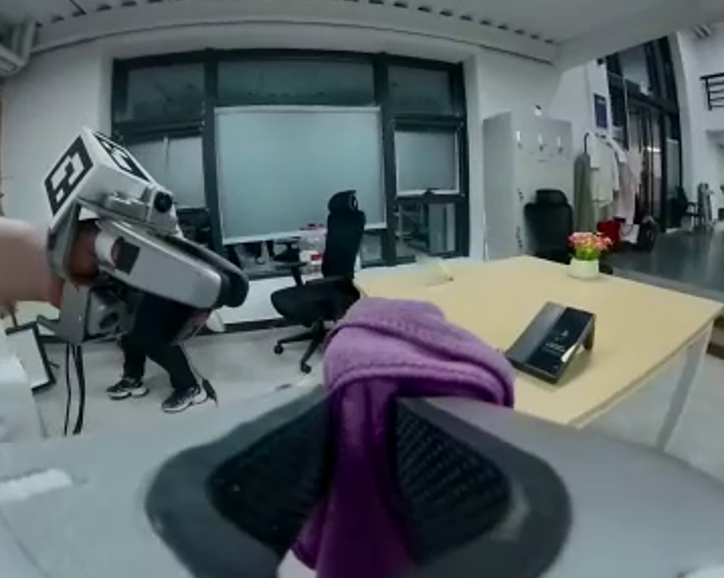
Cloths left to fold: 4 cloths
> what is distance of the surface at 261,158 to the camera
Approx. 249 cm
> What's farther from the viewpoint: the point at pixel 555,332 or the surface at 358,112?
The surface at 358,112
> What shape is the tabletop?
The tabletop looks rectangular.
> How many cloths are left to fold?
There are 4 cloths left to fold.
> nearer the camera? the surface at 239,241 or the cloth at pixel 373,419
The cloth at pixel 373,419
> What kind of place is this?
It looks like an office or workspace.
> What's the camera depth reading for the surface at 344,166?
Approx. 270 cm
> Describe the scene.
The gripper holds a purple cloth near a light wooden table with a pot of flowers and a dark, angled device on it. Behind the table are black office chairs, a grey cabinet and large dark-framed windows. On the left, a hand holds another gripper device with black-and-white markers, and someone's legs are visible.
